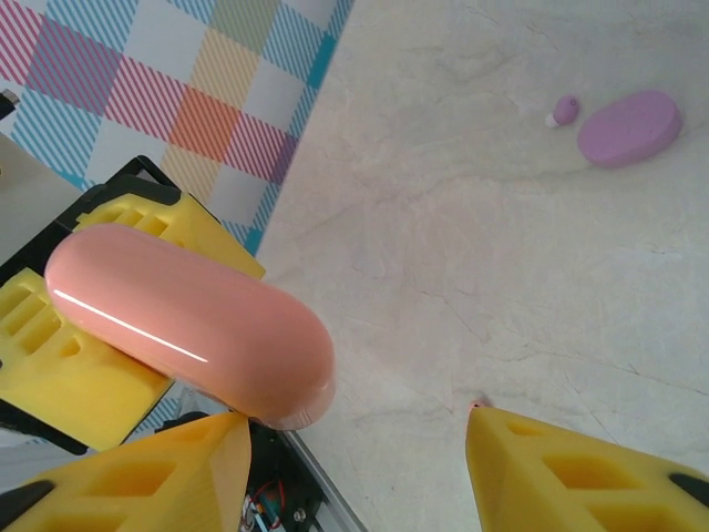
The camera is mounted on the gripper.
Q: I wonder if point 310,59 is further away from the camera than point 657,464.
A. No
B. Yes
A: B. Yes
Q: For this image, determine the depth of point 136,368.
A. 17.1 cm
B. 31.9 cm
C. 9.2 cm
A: C. 9.2 cm
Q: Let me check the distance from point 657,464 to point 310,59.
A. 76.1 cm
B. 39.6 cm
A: A. 76.1 cm
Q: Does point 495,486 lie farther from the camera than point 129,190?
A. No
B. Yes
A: A. No
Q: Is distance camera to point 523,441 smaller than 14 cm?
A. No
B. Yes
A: B. Yes
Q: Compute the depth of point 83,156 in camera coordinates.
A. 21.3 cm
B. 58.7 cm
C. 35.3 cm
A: B. 58.7 cm
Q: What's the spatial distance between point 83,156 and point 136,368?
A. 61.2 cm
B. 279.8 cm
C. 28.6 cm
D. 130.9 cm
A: A. 61.2 cm
